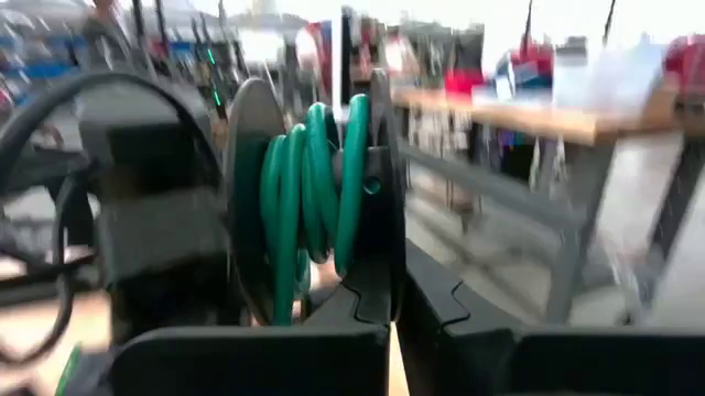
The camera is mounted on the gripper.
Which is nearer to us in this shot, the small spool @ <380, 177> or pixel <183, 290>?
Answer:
the small spool @ <380, 177>
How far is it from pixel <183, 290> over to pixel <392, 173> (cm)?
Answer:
approx. 12.5 centimetres
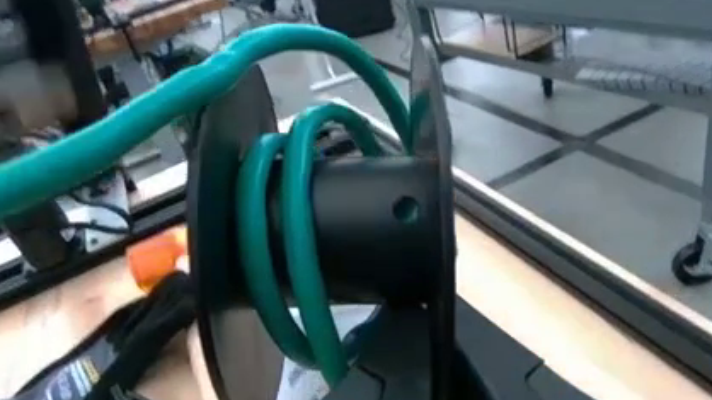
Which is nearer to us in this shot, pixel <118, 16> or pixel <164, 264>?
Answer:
pixel <164, 264>
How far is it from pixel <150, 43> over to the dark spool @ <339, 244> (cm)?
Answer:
approx. 210.5 centimetres
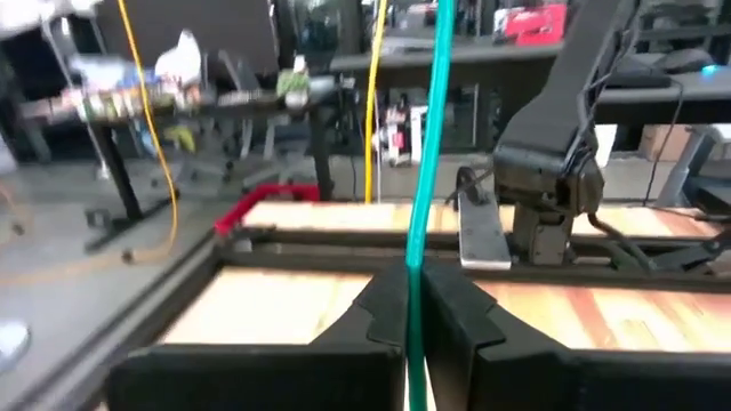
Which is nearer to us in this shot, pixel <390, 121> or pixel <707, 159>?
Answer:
pixel <707, 159>
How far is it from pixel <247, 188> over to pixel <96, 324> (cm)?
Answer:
approx. 140.6 centimetres
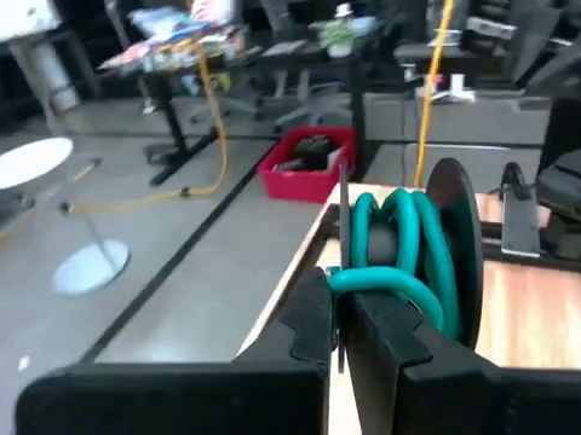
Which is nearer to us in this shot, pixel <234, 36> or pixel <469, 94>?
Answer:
pixel <234, 36>
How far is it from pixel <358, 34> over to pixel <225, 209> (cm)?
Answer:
approx. 119.9 centimetres
